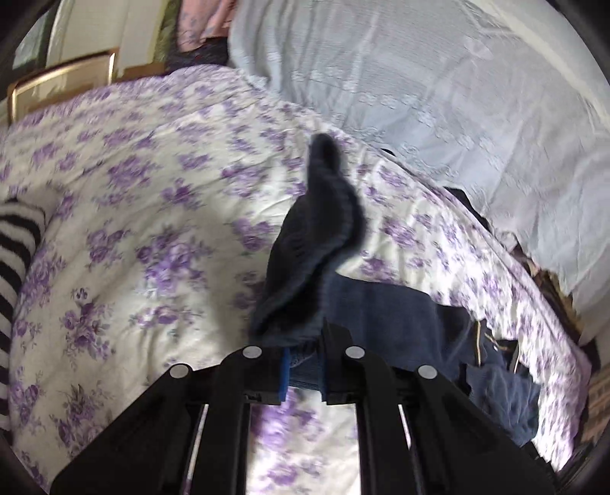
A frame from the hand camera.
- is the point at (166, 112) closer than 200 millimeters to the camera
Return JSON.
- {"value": false}
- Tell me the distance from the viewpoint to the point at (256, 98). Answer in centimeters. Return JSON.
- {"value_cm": 52.7}
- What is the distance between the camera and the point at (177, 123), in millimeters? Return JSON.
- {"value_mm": 332}
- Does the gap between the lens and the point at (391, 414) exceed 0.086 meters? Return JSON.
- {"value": false}
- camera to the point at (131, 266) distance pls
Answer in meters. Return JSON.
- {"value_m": 0.157}
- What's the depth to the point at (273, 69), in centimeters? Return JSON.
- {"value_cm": 56.8}
